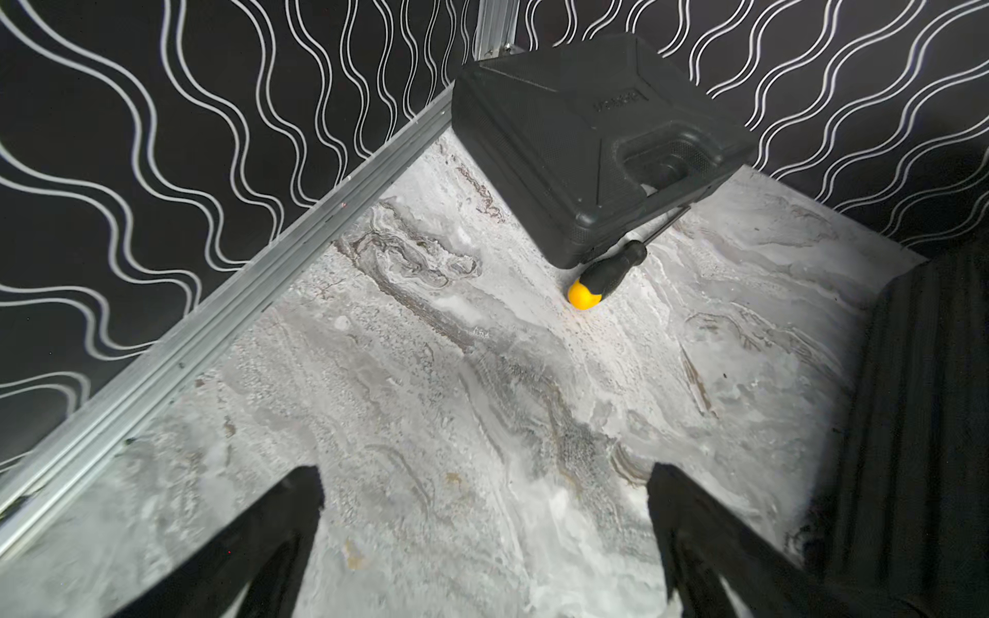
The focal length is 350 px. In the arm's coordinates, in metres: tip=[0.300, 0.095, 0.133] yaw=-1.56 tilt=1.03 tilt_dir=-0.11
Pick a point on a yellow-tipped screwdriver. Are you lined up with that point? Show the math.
Yellow-tipped screwdriver: at (599, 279)
Going straight down, the gripper lands at: (448, 511)
Gap right in the picture ~ 0.106 m
Gap up in the picture ~ 0.145 m
Picture right, in the arm's axes = (cos(yaw), sin(yaw)) = (cos(-1.56), sin(-1.56)) = (0.011, -1.000)
Picture up, in the arm's axes = (-sin(yaw), cos(yaw)) = (1.000, 0.011)
Move = gap right * picture right + gap up * picture up = 0.106 * (0.011, -1.000) + 0.145 * (1.000, 0.011) = (0.146, -0.104) m
Goal = tip + move = (0.300, 0.095) + (0.146, -0.104) = (0.446, -0.009) m
Length of the move = sqrt(0.146**2 + (-0.104)**2) = 0.179 m
Lined up (within 0.02 m)? 0.179 >= 0.02, so no
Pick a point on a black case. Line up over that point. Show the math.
Black case: at (599, 142)
Going straight down, the gripper lands at: (448, 511)
Gap right in the picture ~ 0.101 m
Gap up in the picture ~ 0.238 m
Picture right, in the arm's axes = (cos(yaw), sin(yaw)) = (cos(-1.56), sin(-1.56)) = (0.011, -1.000)
Picture up, in the arm's axes = (-sin(yaw), cos(yaw)) = (1.000, 0.011)
Move = gap right * picture right + gap up * picture up = 0.101 * (0.011, -1.000) + 0.238 * (1.000, 0.011) = (0.239, -0.098) m
Goal = tip + move = (0.300, 0.095) + (0.239, -0.098) = (0.539, -0.003) m
Length of the move = sqrt(0.239**2 + (-0.098)**2) = 0.258 m
Lined up before moving (within 0.02 m)? 0.258 >= 0.02, so no
